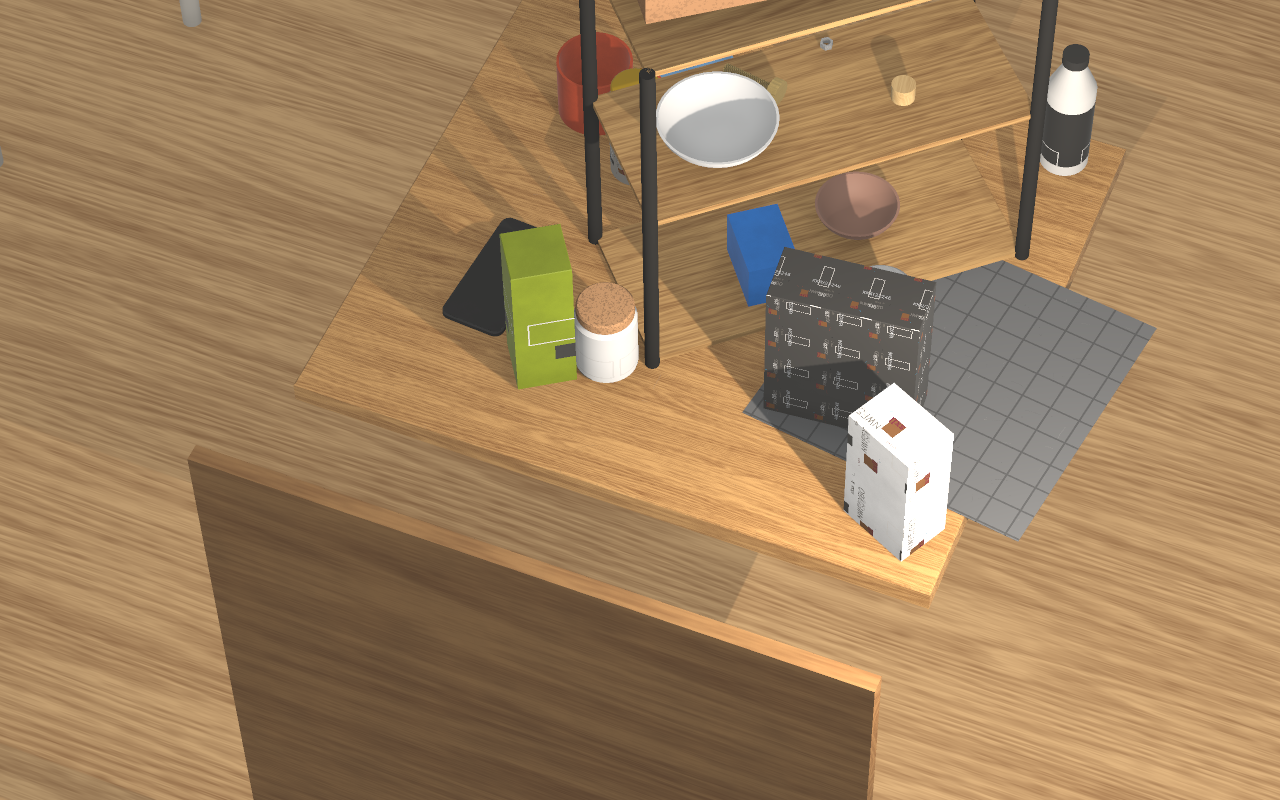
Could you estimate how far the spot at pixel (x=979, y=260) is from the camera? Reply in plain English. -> Roughly 4.02 metres from the viewpoint.
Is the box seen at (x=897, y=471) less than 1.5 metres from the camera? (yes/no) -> no
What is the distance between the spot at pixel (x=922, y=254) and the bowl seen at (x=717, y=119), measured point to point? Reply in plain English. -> About 0.33 metres apart.
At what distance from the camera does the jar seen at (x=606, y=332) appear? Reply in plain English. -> The camera is 3.86 metres from the jar seen at (x=606, y=332).
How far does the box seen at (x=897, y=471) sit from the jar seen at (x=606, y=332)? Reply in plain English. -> Roughly 0.38 metres in a straight line.
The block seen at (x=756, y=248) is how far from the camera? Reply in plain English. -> The block seen at (x=756, y=248) sits about 3.96 metres away.
